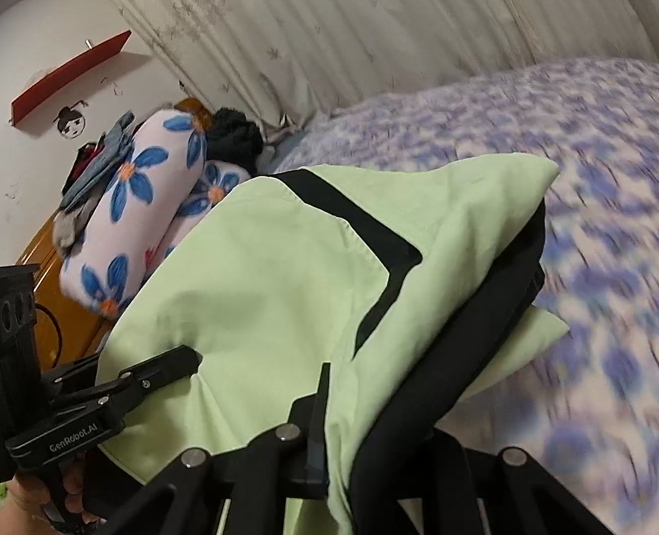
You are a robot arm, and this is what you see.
Point (360,142) appears at a camera distance of 0.795 m.
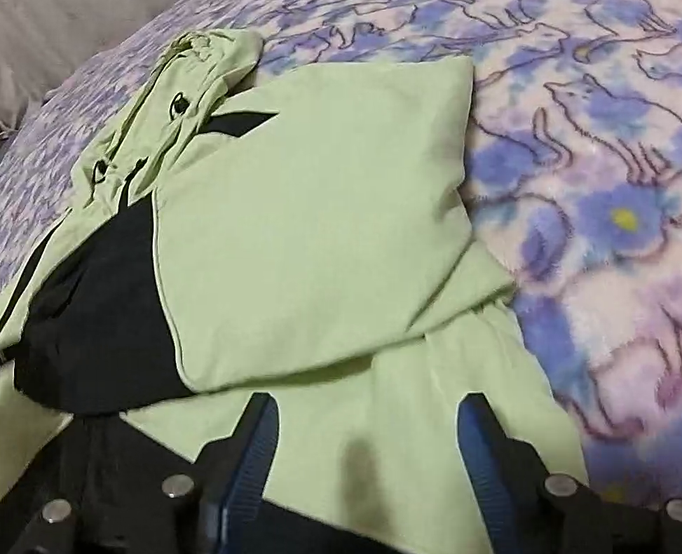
Point (490,121) appears at a camera distance of 0.240 m.
